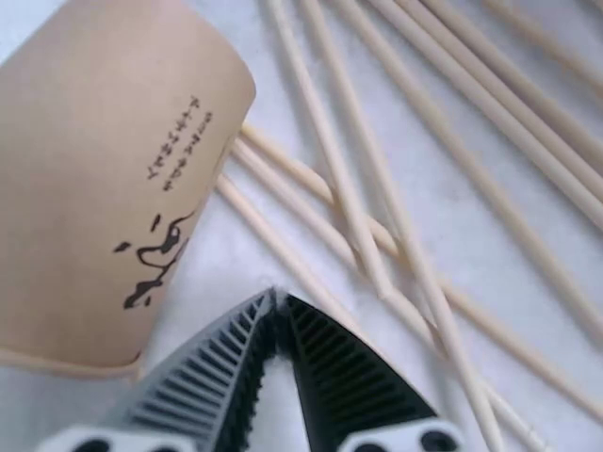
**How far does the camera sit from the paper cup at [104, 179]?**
101 mm

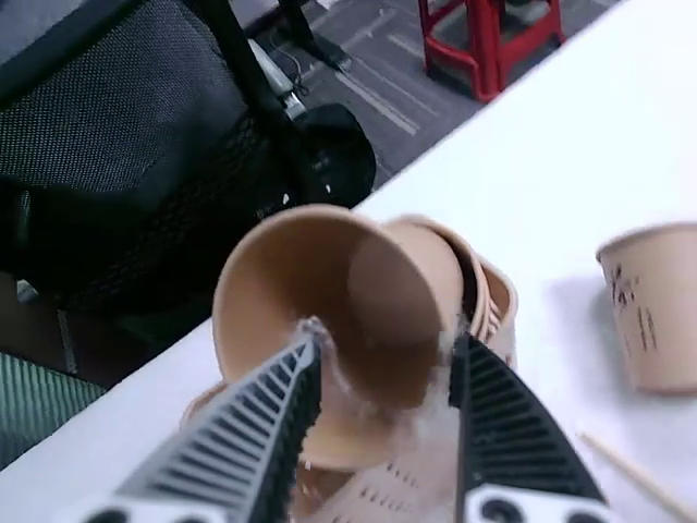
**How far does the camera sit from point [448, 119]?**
1342 mm

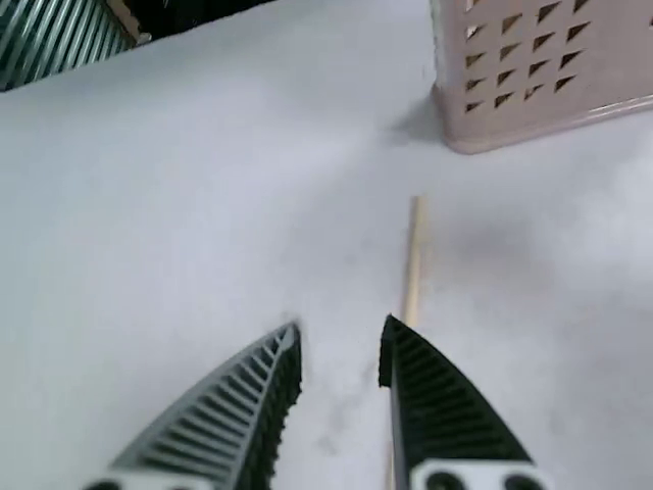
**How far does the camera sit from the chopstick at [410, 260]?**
231 mm

